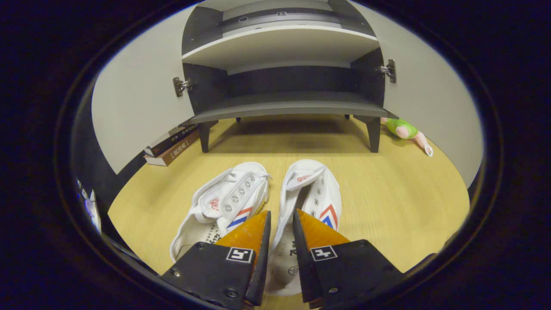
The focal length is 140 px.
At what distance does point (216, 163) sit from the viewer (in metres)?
0.319

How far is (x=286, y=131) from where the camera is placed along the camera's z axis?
41.3 cm

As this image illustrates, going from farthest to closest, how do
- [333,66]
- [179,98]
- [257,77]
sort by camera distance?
[257,77], [333,66], [179,98]

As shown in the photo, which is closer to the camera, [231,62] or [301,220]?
[301,220]

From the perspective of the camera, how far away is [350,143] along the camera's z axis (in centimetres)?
32.7

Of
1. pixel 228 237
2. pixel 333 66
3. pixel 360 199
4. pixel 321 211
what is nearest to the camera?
pixel 228 237

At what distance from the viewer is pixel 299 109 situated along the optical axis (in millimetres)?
225

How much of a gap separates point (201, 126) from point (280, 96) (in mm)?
224

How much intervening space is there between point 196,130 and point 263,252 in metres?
0.531

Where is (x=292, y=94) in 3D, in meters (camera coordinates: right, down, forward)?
(0.044, -0.199, 0.343)

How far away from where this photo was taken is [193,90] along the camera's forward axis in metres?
0.272

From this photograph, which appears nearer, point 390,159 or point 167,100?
point 167,100

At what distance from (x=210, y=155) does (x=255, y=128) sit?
7.26 inches

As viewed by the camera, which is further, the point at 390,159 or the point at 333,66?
the point at 333,66

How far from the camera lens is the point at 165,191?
245mm

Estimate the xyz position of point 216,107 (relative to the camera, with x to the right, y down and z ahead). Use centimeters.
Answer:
(-16.4, -15.7, 32.8)

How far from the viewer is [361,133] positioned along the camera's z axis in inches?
14.49

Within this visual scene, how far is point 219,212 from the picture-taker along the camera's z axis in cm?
13.6

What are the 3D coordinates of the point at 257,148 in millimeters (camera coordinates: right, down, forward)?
(-50, -29, 353)

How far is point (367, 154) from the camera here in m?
0.284

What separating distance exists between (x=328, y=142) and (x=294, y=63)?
0.333 meters

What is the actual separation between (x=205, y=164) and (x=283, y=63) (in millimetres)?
449

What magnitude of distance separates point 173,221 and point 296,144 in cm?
34.8
